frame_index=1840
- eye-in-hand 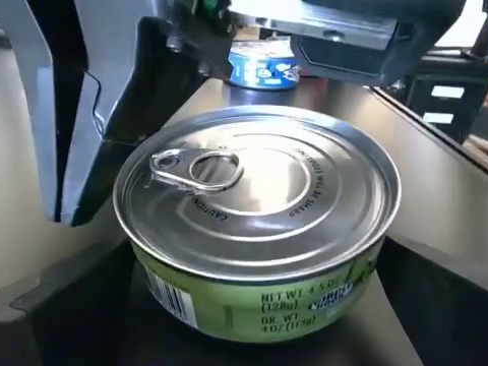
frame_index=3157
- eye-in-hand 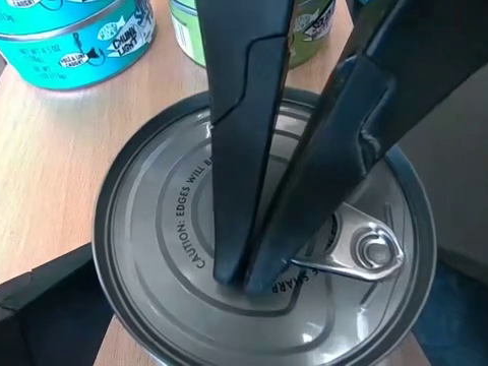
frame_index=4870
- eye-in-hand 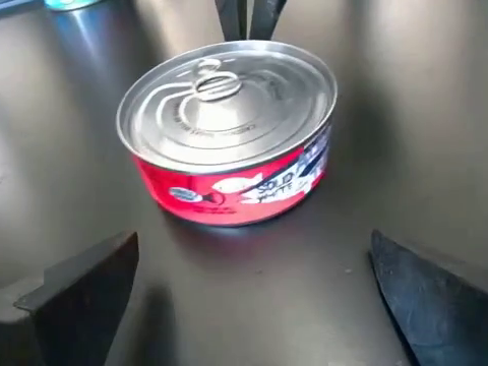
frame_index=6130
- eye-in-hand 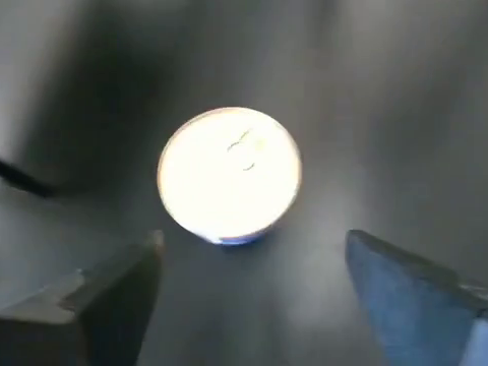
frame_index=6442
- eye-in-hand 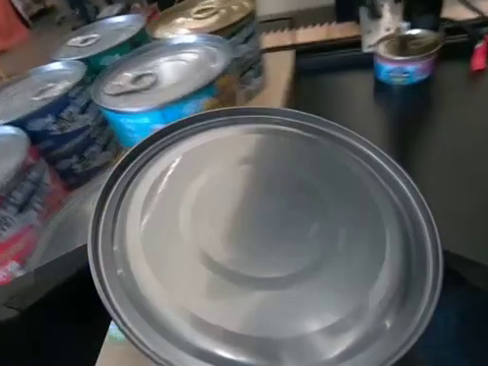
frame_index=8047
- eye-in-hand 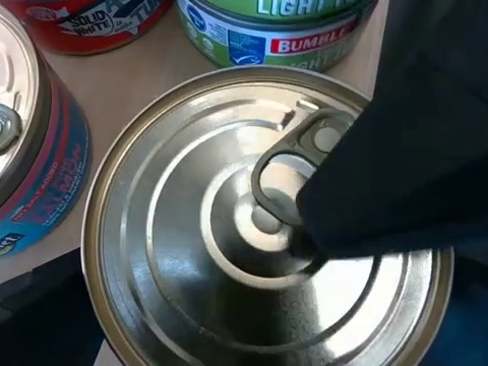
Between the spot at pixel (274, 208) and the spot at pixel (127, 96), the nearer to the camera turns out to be the spot at pixel (274, 208).
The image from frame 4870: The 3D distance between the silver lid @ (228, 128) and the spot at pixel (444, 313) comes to 79 mm.
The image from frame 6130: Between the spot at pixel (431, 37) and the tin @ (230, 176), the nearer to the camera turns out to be the tin @ (230, 176).
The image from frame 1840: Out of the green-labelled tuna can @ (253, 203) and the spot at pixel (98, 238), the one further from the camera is the spot at pixel (98, 238).
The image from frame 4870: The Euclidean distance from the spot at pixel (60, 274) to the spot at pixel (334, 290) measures 81 mm.
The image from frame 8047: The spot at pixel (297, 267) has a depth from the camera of 80 mm.
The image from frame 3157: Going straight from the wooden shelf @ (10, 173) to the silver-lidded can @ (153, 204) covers 94 mm.
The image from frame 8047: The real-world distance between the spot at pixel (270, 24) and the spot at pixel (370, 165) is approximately 63 mm.
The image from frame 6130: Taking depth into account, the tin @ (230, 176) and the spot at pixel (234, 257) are 61 mm apart.
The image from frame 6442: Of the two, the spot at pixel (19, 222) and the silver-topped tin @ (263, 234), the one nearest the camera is the silver-topped tin @ (263, 234).
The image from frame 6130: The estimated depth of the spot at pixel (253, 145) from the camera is 209 mm.
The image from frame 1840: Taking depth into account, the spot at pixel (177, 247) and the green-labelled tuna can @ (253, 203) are 25 mm apart.
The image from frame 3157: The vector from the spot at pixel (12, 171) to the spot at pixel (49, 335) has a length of 112 mm.
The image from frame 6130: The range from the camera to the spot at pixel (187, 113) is 268 mm.
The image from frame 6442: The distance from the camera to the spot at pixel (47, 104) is 192 mm.
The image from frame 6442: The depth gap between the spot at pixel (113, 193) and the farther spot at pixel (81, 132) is 125 mm.
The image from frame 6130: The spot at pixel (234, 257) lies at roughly 227 mm from the camera.
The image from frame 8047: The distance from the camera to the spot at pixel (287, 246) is 81 mm.
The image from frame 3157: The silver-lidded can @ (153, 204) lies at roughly 96 mm from the camera.
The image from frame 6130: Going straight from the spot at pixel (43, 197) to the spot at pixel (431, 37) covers 344 mm.
